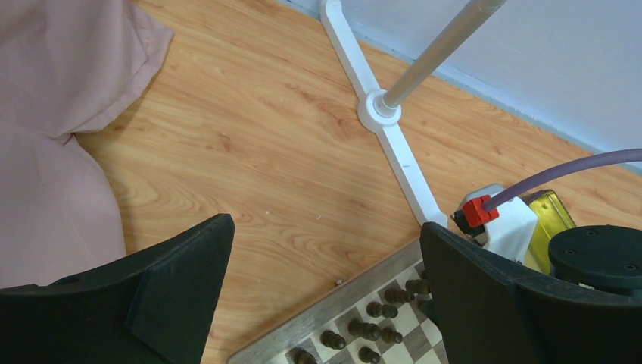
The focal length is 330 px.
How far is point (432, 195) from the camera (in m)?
0.452
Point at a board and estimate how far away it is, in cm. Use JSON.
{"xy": [277, 348], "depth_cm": 32.6}
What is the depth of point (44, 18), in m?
0.316
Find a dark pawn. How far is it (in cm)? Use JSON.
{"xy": [333, 340], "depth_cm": 33.7}
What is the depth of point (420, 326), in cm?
38.5
